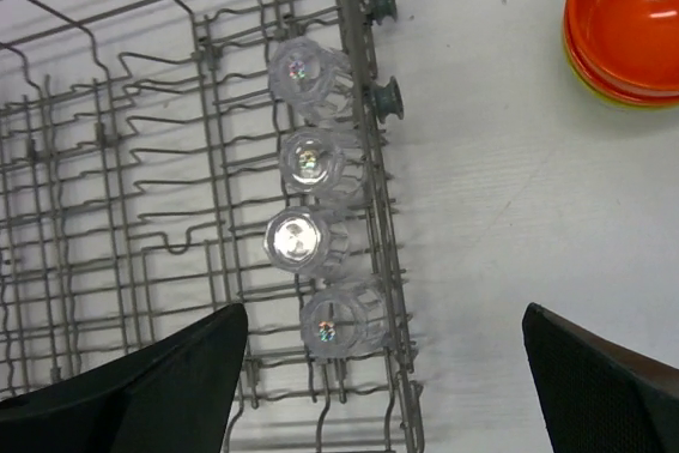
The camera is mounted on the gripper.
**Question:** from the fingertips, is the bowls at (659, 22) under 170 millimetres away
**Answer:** no

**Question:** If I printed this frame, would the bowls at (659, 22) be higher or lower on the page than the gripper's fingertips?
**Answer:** higher

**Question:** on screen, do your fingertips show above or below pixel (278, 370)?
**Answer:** above

